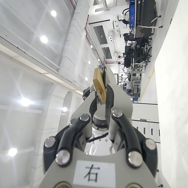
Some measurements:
Question: which is nearer, the spot at (107, 7) or the spot at (31, 158)
Answer: The spot at (31, 158).

Question: What distance is the spot at (151, 100) from the camera at? Round it.
Answer: About 11 feet.

Question: how far behind the spot at (160, 9), depth-wise, is the spot at (68, 109)? Round it.
Answer: About 7 feet.

Question: What's nearer the camera in this picture, the spot at (38, 0) or the spot at (50, 17)?
Answer: The spot at (38, 0).

Question: Can you estimate how far the spot at (31, 158) is from the spot at (38, 0)? Round it.
Answer: About 17 feet.

